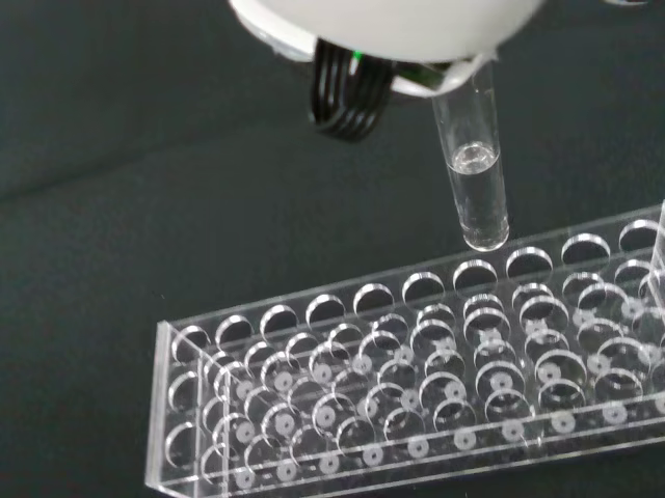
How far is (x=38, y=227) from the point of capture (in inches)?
19.46

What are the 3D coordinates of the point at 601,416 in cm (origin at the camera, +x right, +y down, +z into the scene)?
(12.7, 8.0, 30.6)

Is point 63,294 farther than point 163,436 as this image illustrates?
Yes

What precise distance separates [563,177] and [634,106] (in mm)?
66

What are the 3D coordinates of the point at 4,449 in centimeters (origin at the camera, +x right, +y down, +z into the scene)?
(-20.6, 12.5, 40.0)

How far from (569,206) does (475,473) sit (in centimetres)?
16.1

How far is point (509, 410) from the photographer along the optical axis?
319mm

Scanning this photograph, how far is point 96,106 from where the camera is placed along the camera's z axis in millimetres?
551

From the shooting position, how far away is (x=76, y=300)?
445mm

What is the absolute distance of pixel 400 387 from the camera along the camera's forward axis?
342 mm

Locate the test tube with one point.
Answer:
(474, 176)

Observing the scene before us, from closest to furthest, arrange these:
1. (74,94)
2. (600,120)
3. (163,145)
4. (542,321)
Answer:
(542,321)
(600,120)
(163,145)
(74,94)

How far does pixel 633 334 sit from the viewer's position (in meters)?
0.321

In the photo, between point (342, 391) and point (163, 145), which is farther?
point (163, 145)

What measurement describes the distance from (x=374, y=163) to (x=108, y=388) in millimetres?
224

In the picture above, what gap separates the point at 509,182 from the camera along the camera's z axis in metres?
0.389

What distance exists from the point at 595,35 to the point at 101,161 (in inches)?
14.88

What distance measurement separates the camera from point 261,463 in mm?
342
